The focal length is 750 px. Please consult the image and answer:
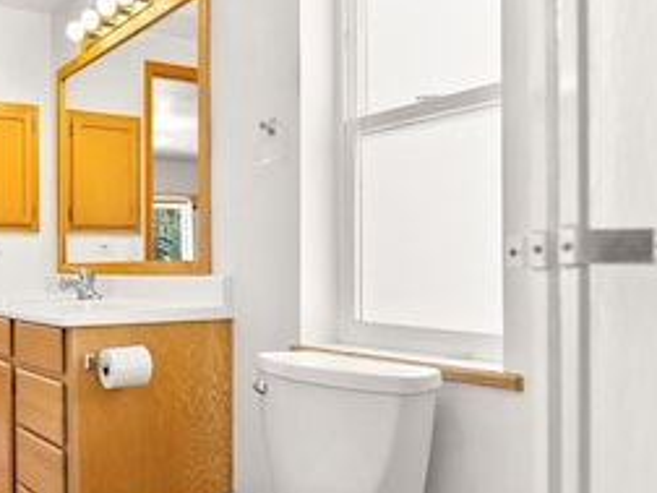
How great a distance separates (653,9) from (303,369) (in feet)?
3.76

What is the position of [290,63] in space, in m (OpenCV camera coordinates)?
(-0.12, -0.49, 2.09)

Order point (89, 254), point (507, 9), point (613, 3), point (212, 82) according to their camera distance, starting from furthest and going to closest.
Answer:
point (89, 254) > point (212, 82) > point (507, 9) > point (613, 3)

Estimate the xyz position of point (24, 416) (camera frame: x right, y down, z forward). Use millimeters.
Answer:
(-939, 531, 2157)

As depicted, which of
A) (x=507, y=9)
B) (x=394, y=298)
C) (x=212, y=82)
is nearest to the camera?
(x=507, y=9)

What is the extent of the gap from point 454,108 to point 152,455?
1.22 m

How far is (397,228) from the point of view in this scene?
6.53 ft

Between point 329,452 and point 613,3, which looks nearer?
point 613,3

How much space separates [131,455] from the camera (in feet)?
6.66

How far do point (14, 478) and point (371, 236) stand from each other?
1.36 meters

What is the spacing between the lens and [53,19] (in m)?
3.49

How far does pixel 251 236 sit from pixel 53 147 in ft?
5.46

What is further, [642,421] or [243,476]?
[243,476]

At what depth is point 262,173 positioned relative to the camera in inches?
86.2

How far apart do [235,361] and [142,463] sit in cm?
43

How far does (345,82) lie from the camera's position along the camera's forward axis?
2106mm

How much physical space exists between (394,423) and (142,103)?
167cm

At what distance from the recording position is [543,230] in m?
0.62

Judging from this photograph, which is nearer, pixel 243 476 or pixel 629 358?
pixel 629 358

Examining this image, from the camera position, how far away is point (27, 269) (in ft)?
11.0

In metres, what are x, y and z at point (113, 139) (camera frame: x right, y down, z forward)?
(-0.87, -0.44, 2.93)

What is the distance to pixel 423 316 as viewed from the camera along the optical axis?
192 cm

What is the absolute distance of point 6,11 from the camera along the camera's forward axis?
11.1 ft
